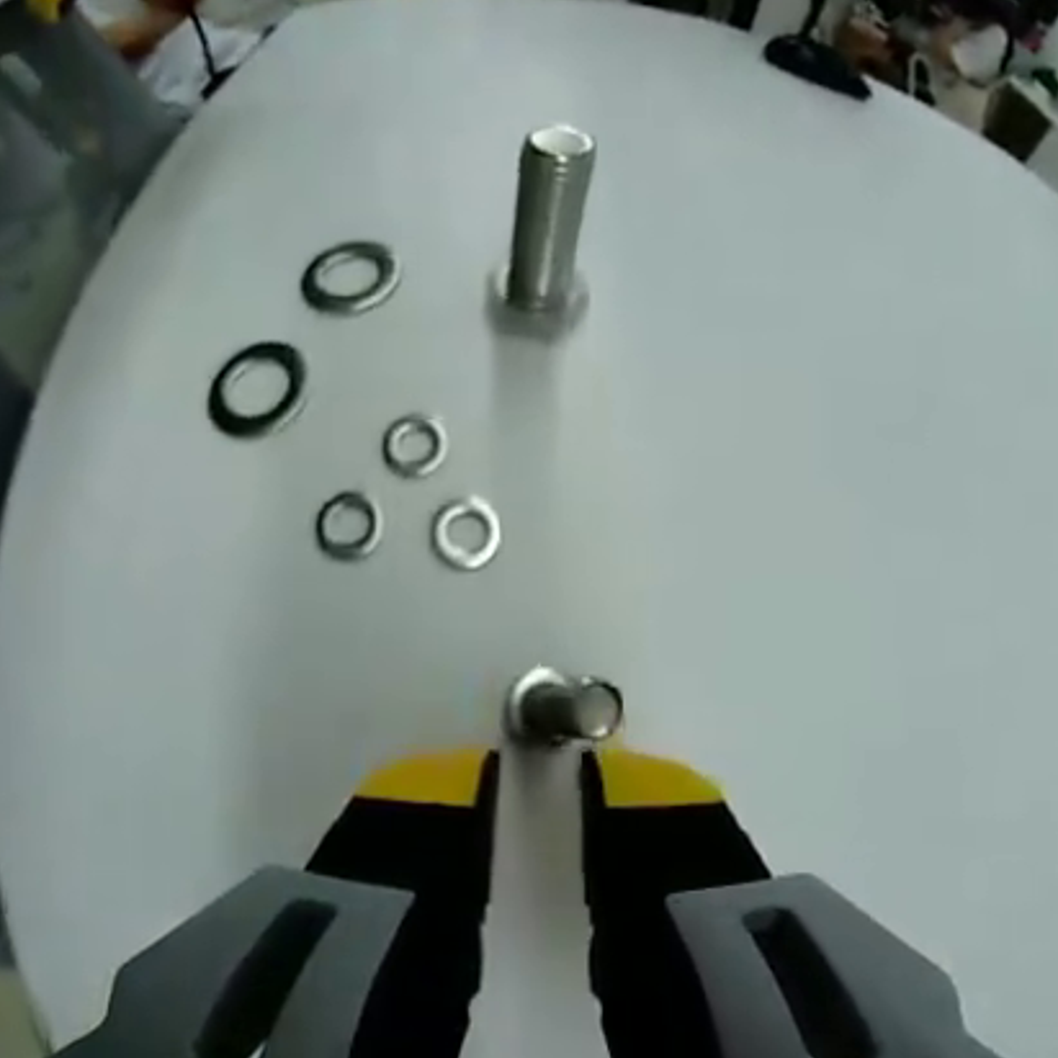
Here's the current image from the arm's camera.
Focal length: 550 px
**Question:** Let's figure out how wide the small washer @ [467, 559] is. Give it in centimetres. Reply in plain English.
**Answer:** Around 1.8 centimetres across.

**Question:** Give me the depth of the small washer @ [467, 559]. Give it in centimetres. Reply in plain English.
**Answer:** Somewhere near 14.0 centimetres.

